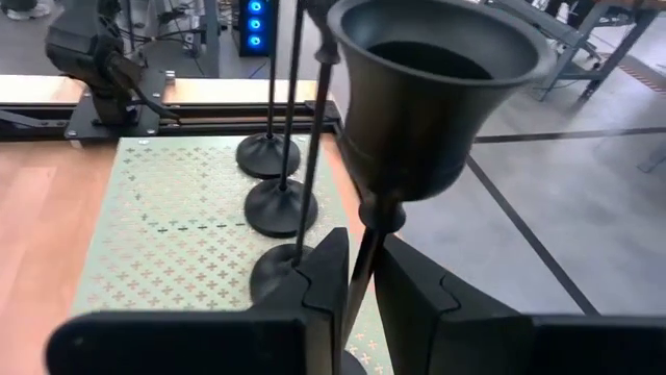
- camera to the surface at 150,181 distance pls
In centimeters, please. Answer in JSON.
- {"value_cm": 31.7}
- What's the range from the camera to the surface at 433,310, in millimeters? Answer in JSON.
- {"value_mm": 59}
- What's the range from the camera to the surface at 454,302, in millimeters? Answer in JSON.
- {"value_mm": 61}
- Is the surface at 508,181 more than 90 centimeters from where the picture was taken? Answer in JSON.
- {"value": true}
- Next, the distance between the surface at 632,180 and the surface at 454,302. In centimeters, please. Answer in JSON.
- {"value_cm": 298.4}
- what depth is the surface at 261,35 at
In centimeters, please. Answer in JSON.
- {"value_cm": 244.5}
